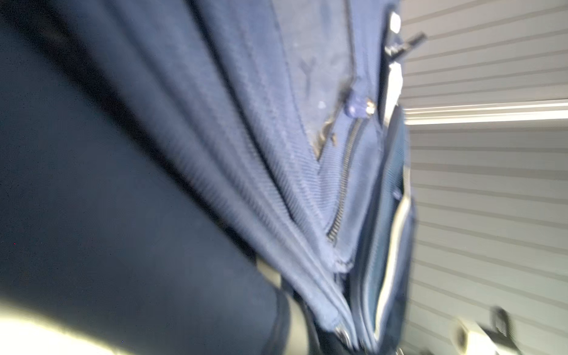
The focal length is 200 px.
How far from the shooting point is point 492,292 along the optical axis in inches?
21.21

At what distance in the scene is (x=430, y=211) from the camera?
0.656 metres

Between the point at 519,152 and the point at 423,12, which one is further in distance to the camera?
the point at 519,152

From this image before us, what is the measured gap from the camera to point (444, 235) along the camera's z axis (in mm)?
622

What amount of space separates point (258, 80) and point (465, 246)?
30.62 inches

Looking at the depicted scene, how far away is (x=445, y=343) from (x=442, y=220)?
1.032 feet

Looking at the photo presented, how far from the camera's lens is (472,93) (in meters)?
0.579

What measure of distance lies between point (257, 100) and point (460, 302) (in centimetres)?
79.2

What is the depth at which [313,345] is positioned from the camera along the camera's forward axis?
0.234ft

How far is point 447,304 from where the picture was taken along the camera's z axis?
586 millimetres

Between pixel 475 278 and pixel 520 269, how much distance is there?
95 mm

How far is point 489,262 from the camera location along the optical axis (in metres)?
0.554

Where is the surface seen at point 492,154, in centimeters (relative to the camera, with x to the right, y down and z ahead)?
(59.9, -6.4, 59.5)

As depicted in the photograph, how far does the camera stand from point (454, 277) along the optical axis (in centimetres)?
58.8

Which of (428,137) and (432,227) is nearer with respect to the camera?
(432,227)

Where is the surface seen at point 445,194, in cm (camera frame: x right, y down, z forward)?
(50.1, 4.8, 64.2)

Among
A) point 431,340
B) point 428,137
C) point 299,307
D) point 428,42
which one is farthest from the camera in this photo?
point 428,137

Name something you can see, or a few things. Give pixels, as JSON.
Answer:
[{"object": "zip slider", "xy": [340, 333]}]
